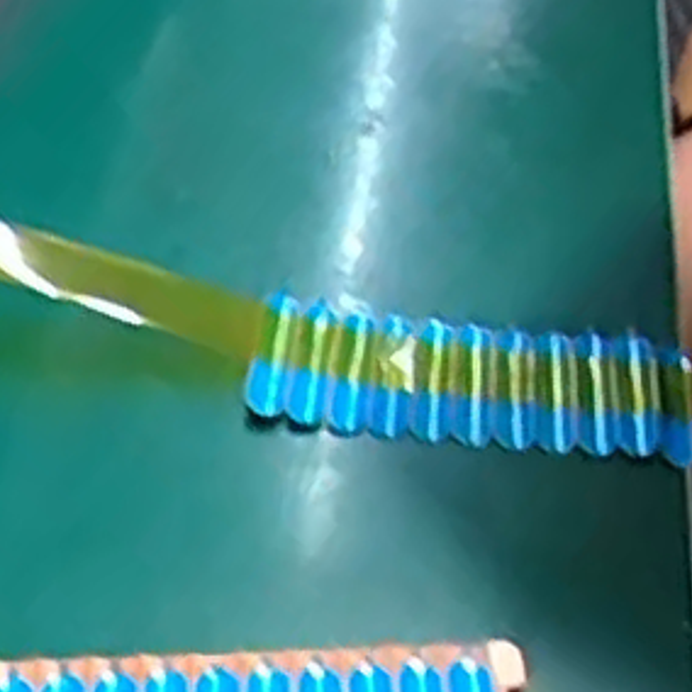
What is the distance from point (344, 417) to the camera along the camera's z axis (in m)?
0.529

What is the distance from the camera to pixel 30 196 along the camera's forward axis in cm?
118.5

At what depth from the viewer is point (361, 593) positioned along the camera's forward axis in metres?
0.545

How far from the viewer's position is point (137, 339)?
1.752ft

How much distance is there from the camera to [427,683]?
0.434 metres

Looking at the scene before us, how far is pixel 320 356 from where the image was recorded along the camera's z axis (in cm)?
55.7

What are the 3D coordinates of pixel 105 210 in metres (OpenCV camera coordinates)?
(-0.197, -0.109, 1.184)

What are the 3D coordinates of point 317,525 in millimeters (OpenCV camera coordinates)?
(-11, 69, 540)

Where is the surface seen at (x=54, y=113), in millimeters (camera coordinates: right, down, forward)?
(-228, -180, 1137)

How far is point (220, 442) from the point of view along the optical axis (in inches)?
21.36

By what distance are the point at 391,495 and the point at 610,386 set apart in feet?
0.306

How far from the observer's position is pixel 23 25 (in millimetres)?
1107

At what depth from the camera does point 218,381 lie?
1.747 feet
